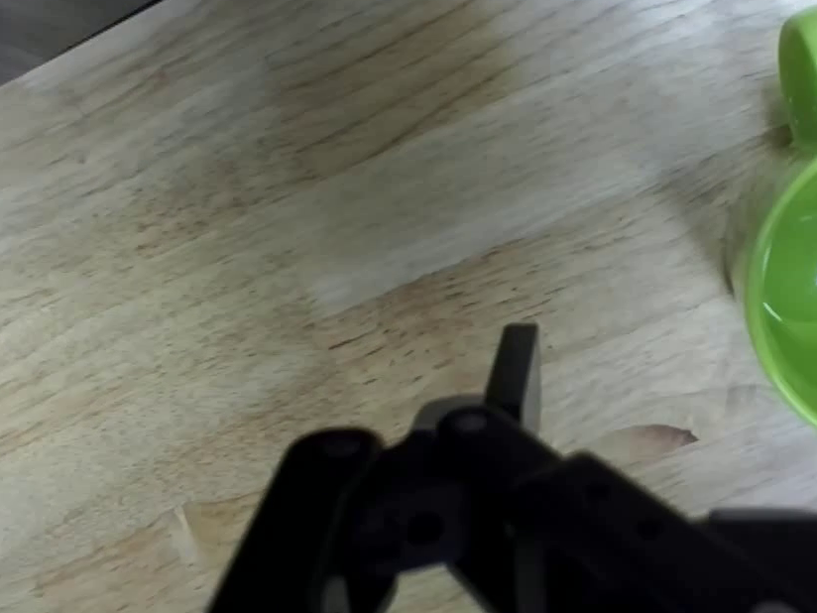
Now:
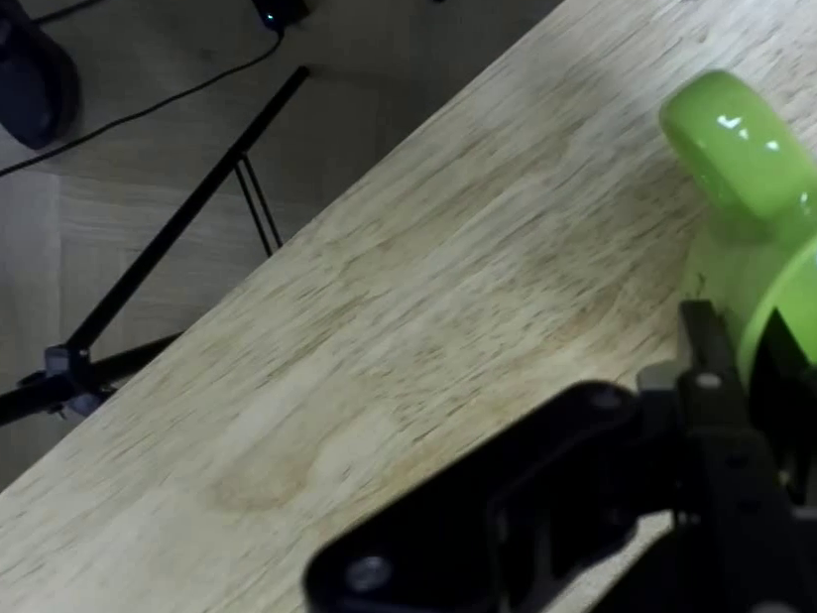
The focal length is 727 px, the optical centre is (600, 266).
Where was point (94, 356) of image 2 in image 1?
out of view
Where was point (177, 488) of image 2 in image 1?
out of view
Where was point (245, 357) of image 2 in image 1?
out of view
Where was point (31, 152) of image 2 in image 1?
out of view
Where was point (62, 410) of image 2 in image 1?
out of view
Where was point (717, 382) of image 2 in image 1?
on the gripper
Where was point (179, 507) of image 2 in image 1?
out of view
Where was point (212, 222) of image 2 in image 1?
hidden
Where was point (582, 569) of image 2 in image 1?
on the gripper
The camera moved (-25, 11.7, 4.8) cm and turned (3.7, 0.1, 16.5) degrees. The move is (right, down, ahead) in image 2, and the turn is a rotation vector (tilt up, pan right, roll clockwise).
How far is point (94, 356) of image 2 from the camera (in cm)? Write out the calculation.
In image 1: out of view, so can't triangulate
Depth ≈ 102.5 cm
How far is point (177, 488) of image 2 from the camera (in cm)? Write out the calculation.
In image 1: out of view, so can't triangulate
Depth ≈ 28.4 cm
